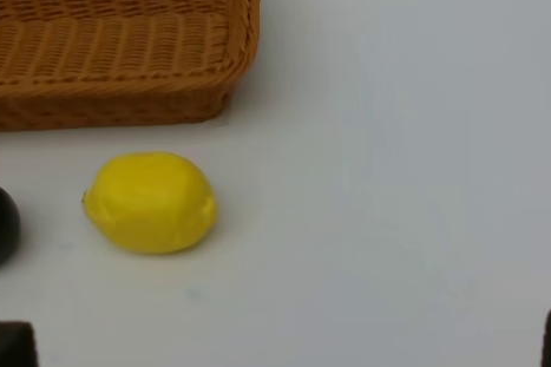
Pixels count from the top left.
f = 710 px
1. Is it true that the tan basket at (78, 109) is anywhere but the right half of the image? Format: JSON
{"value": "yes"}
2. From the camera's view, to sweep the lemon away from the gripper, do you sweep to the right? Format: JSON
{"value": "no"}
